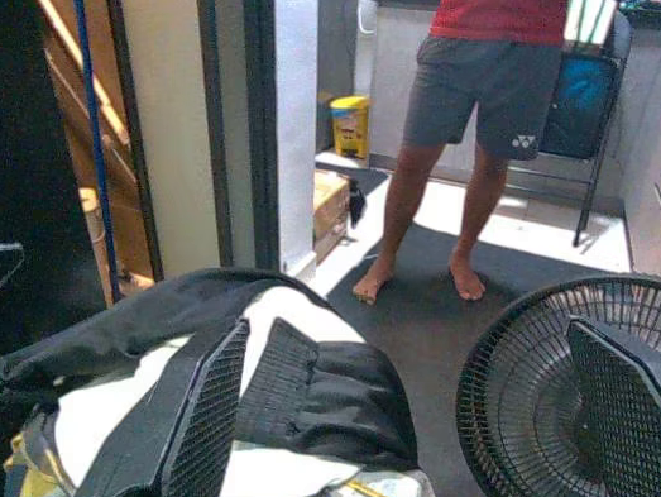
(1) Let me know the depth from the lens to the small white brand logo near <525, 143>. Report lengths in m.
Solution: 1.36 meters
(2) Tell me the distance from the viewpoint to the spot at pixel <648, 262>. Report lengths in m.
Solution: 1.46 meters
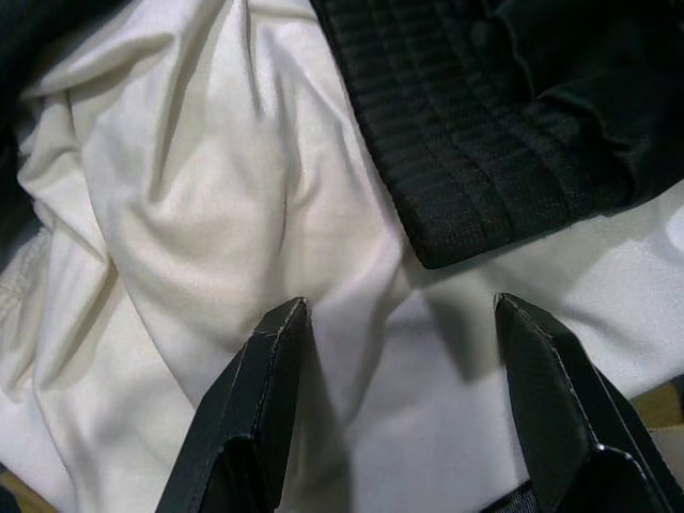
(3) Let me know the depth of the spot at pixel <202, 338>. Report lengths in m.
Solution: 0.10 meters
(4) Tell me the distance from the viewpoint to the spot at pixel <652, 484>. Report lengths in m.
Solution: 0.06 meters
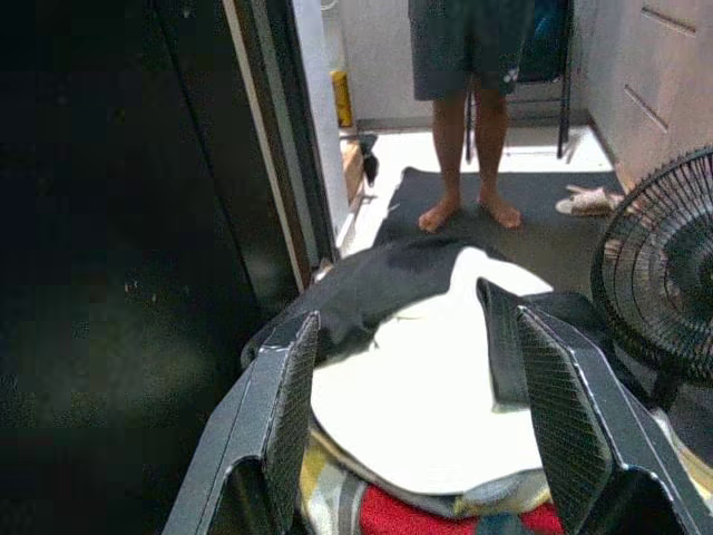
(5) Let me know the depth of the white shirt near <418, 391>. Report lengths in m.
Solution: 0.38 meters
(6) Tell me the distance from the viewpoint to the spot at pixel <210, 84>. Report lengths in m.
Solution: 0.41 meters
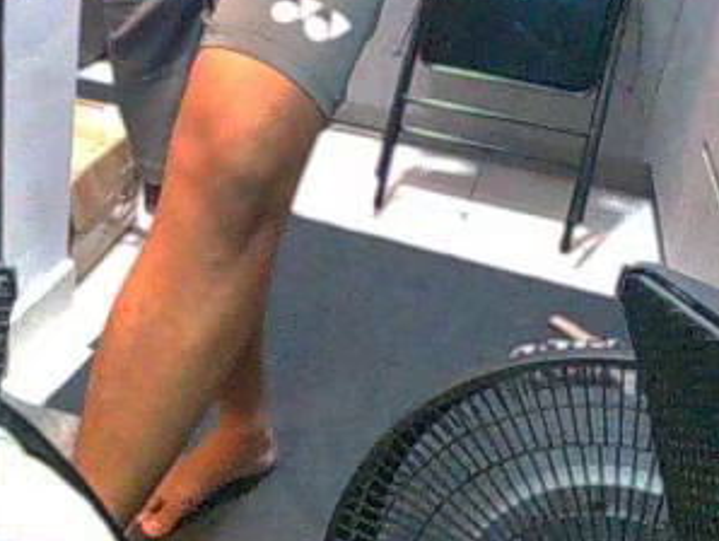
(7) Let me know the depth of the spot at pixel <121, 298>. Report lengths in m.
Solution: 0.79 meters
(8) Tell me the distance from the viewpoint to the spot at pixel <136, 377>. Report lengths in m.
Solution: 0.77 meters
